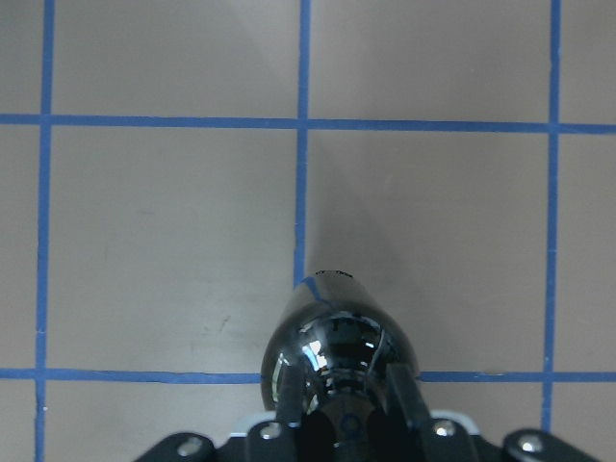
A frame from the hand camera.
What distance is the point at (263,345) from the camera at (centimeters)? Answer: 42.2 centimeters.
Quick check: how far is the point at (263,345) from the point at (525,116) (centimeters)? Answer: 33.2 centimeters.
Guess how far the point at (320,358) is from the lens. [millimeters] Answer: 173 millimeters.
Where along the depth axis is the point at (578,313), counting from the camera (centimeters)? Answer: 42.9 centimeters.
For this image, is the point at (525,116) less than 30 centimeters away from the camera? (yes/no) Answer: No.
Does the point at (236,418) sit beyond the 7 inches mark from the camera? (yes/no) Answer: Yes.
